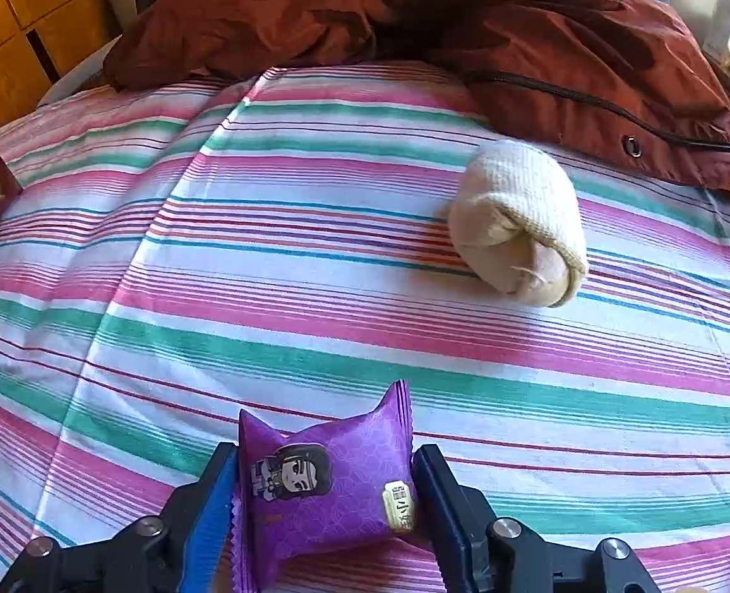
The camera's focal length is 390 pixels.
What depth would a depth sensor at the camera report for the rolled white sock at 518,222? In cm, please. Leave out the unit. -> 12.8
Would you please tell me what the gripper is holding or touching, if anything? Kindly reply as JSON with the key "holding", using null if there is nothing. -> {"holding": "purple packet"}
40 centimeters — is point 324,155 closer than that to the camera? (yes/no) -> Yes
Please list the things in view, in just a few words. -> Purple packet, rolled cream sock, reddish-brown garment, striped cloth, gripper fingers
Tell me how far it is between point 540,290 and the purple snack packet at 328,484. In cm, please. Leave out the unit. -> 9.7
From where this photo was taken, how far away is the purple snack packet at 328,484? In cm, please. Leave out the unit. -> 9.1
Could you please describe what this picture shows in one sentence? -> A black gripper has a small purple packet between its fingers above a striped cloth, with a rolled-up cream sock and a reddish-brown garment lying further back.
